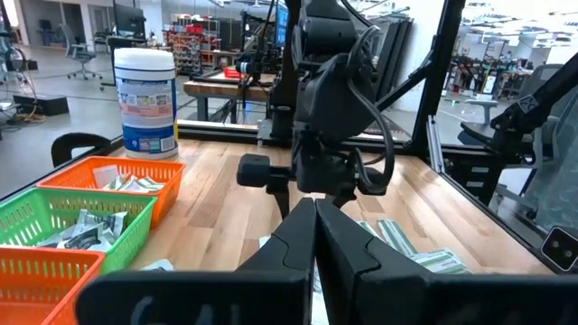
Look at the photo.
Q1. In image terms, is the green basket at column 39, row 213 left of the end effector?
A1. yep

Q2. Which way to the orange basket at column 45, row 273 from the tool tip, left or right?
A2. left

Q3. Ignoring left-right and up-down, how far ahead of the fingers along the gripper's axis is the orange basket at column 45, row 273 in cm? Round it.
A3. 11

Q4. How far is the green basket at column 39, row 213 beyond where the jaws currently end, along the gripper axis in cm? Round it.
A4. 22

